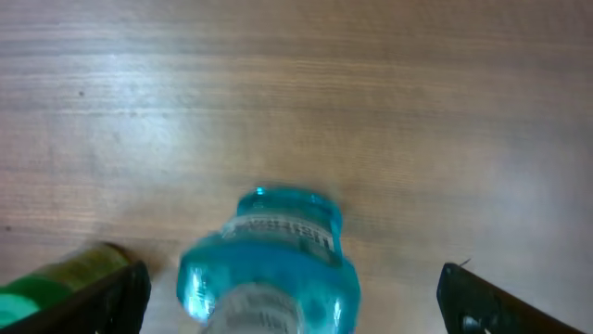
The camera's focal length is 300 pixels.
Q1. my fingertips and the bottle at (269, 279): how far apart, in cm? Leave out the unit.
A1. 2.0

